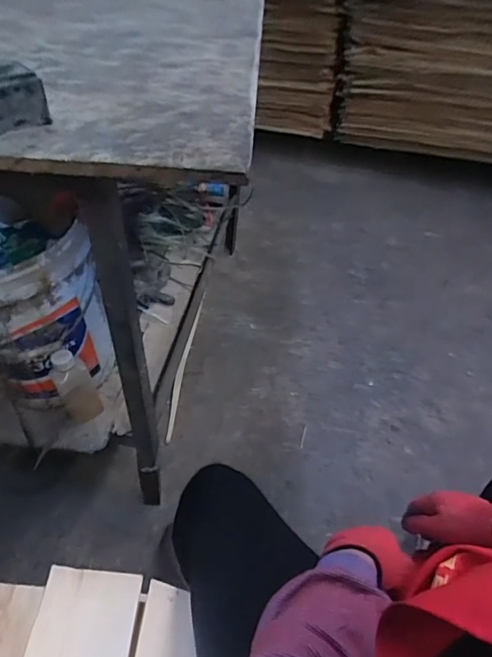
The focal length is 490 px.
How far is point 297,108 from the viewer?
2.17 meters

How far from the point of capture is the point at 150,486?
1034 millimetres

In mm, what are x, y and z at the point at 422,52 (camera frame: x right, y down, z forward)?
(595, -929, 1797)

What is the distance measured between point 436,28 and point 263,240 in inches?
33.64

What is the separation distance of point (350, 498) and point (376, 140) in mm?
1536

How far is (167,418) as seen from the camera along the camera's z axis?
1222 millimetres

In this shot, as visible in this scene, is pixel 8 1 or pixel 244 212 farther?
pixel 244 212

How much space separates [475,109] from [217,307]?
1.16 m

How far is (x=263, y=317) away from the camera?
163.7 cm

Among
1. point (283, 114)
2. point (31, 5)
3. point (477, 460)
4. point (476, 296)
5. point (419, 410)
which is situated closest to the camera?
point (31, 5)

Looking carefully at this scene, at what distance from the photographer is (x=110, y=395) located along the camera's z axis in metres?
1.06

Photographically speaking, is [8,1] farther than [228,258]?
No

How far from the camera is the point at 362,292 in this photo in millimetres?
1710

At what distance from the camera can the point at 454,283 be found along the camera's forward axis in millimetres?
1689

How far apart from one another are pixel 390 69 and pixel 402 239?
2.012 ft

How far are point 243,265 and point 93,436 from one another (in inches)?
40.12

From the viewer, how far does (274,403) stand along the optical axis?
1.35 m

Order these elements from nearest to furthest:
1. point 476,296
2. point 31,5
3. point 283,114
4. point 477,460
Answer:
point 31,5 → point 477,460 → point 476,296 → point 283,114

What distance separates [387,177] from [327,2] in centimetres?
66.1

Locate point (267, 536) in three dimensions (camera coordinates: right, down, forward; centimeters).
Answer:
(2.7, 25.8, 58.7)

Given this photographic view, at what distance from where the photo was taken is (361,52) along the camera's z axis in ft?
6.40

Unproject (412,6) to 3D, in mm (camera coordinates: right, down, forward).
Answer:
(527, -1020, 1703)

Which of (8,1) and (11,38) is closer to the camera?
(11,38)
